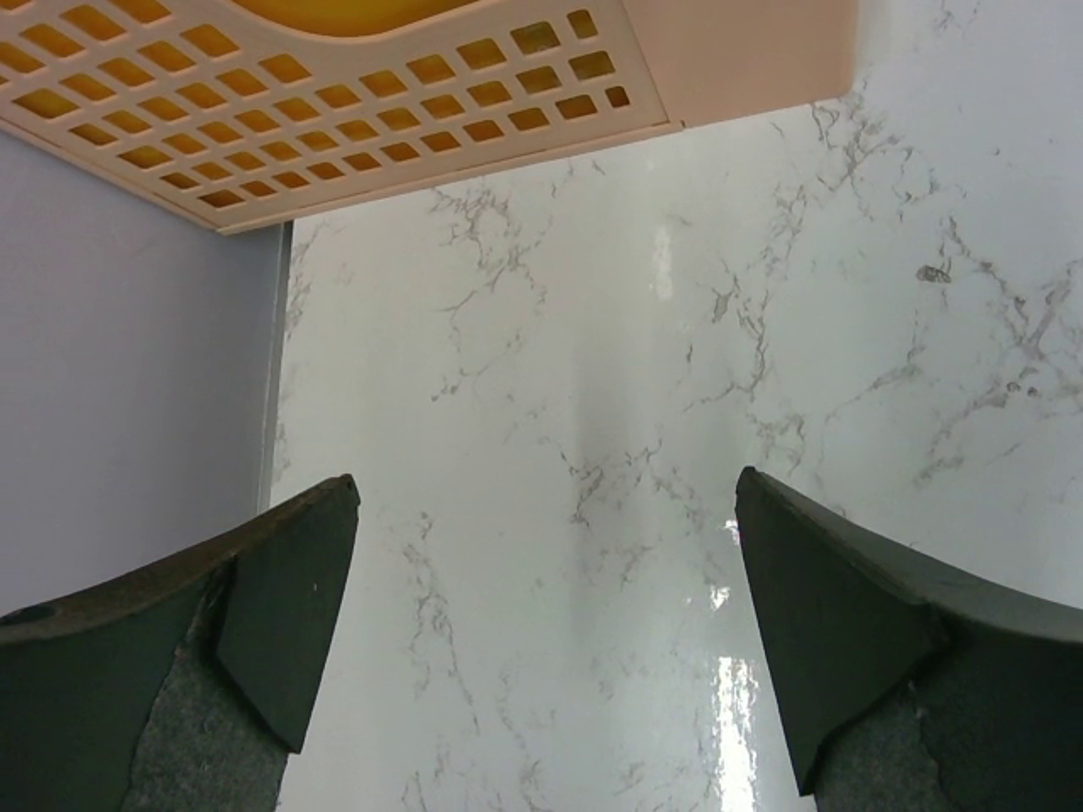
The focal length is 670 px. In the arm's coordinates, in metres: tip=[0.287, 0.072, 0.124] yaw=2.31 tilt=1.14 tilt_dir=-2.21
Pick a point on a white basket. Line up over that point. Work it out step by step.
White basket: pixel (242, 122)
Going straight down, the gripper lands at: (664, 517)
Offset right in the image ≈ -0.147 m
Offset up in the image ≈ 0.158 m
Image right, in the arm's axes = (cos(yaw), sin(yaw)) = (cos(2.31), sin(2.31)) = (-0.674, 0.739)
Image up, in the arm's axes = (-sin(yaw), cos(yaw)) = (-0.739, -0.674)
Move = offset right · image right + offset up · image up = -0.147 · (-0.674, 0.739) + 0.158 · (-0.739, -0.674) = (-0.018, -0.215) m
New position = tip + move = (0.287, 0.072) + (-0.018, -0.215) = (0.269, -0.143) m
Distance to move = √((-0.018)² + (-0.215)²) = 0.216 m
Already lined up (within 0.02 m)? 0.216 ≥ 0.02, so no
